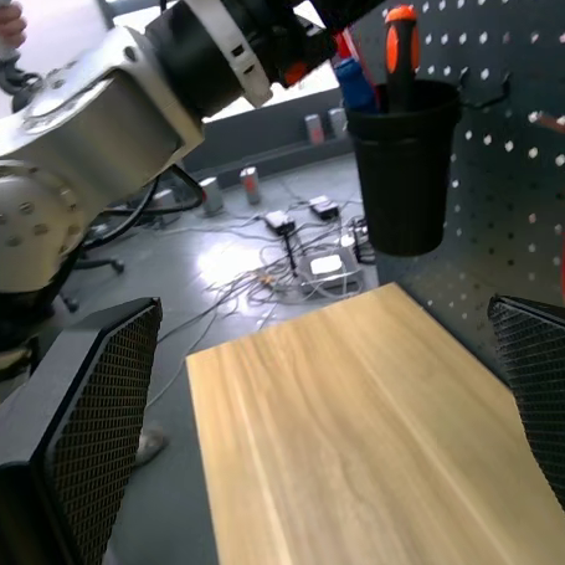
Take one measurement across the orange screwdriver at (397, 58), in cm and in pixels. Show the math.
Real span: about 2.4 cm
Opposite edges: (386, 59), (418, 58)
Apparent span = sqrt((418 - 386)^2 + (59 - 58)^2) = 32 px
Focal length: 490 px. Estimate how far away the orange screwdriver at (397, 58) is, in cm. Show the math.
Distance = focal length * real span / apparent span = 490 * 2.4 / 32 = 36.8 cm
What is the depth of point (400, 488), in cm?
37.2
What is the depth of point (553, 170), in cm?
31.7
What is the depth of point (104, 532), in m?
0.069
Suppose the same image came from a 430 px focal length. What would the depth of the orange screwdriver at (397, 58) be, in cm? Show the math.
Distance = focal length * real span / apparent span = 430 * 2.4 / 32 = 32.2 cm
